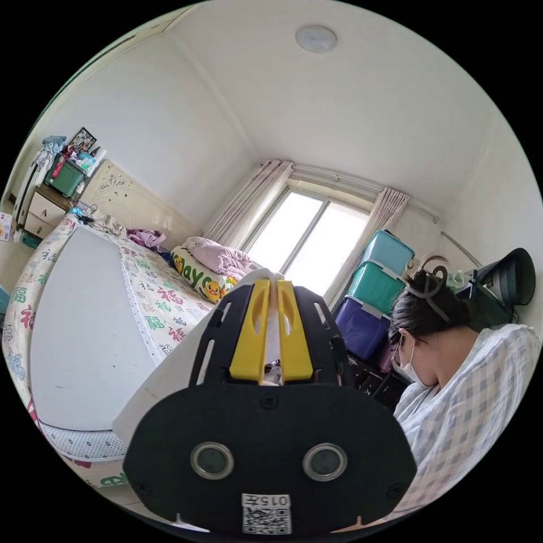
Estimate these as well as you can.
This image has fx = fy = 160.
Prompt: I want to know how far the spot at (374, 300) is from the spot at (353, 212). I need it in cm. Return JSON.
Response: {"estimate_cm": 165}

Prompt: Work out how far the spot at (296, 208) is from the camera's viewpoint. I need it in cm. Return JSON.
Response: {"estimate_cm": 251}

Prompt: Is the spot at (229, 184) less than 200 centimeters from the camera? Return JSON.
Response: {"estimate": false}

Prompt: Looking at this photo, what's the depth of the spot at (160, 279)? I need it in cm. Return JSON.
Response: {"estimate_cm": 119}

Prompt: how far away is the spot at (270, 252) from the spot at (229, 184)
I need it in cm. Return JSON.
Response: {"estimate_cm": 162}

